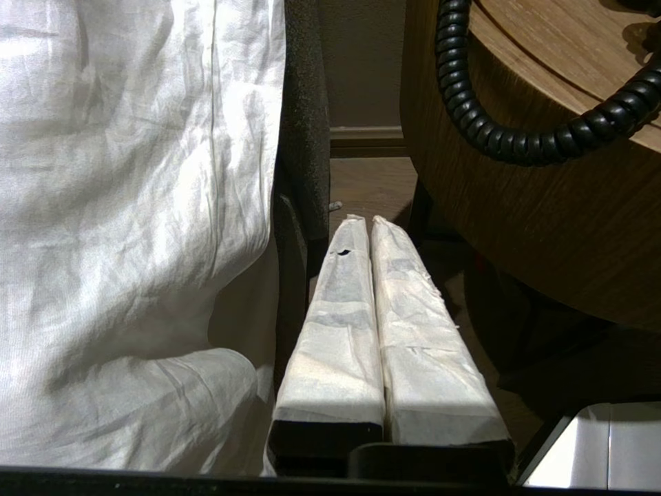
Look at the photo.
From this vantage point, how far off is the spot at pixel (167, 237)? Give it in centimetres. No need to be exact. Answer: 19
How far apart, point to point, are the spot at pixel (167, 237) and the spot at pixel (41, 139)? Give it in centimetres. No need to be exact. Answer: 6
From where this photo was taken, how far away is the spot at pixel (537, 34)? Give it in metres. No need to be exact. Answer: 0.22
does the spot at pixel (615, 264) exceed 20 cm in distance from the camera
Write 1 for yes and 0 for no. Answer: 1
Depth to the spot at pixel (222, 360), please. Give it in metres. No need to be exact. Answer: 0.24
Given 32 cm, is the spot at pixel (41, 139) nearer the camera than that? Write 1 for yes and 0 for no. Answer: 1
